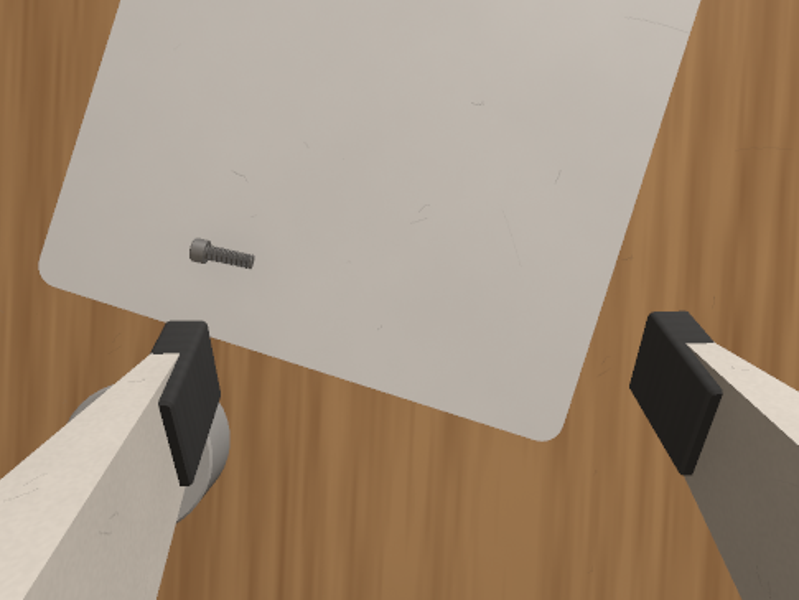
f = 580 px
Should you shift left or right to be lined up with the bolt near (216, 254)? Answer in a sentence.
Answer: In this image, the bolt near (216, 254) sits on the gripper's left.
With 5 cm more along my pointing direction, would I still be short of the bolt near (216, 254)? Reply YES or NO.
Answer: YES
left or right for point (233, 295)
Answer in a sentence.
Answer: In the photo, point (233, 295) is found to the left of the gripper.
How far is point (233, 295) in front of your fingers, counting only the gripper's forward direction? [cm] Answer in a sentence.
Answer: Moving straight along its axis, the tool tip reaches the level of point (233, 295) after 10.6 cm.
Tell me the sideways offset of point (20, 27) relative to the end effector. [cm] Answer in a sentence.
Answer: With respect to the gripper tips, the lateral displacement of point (20, 27) is 14.8 cm left.
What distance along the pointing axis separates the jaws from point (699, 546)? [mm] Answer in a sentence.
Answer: Along the tool axis, point (699, 546) sits beyond the tool tip by 55 mm.
